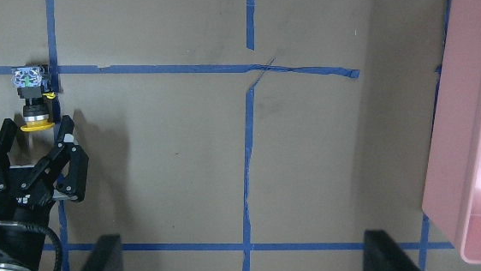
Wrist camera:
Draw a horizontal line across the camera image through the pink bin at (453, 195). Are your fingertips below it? Yes.
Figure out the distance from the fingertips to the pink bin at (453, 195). The gap is 385mm.
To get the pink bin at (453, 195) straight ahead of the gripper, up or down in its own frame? You'd move down.
